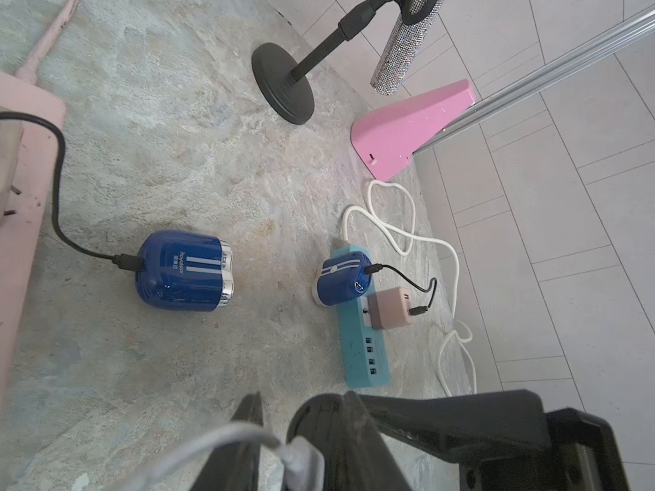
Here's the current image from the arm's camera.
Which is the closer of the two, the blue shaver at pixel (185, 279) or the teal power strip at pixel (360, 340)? the blue shaver
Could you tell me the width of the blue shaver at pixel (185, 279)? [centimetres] ~6.1cm
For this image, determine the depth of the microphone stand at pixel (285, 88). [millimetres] ~453mm
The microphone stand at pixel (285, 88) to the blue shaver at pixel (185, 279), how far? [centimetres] ~32.3cm
